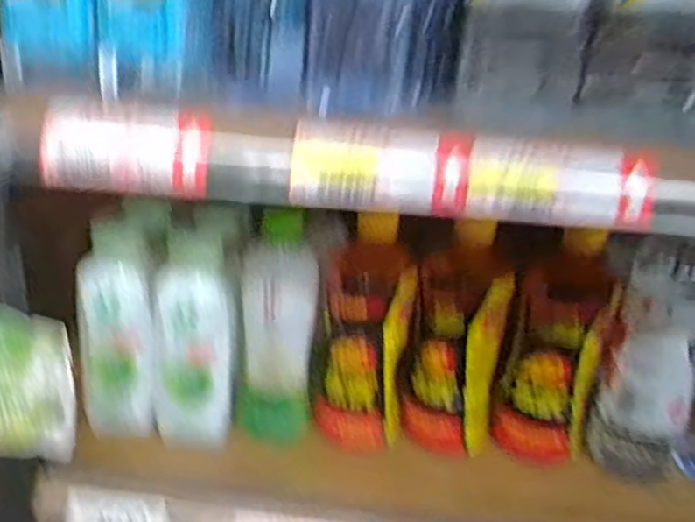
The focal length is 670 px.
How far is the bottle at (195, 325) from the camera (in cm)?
50.6
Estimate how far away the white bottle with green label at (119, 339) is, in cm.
52.3
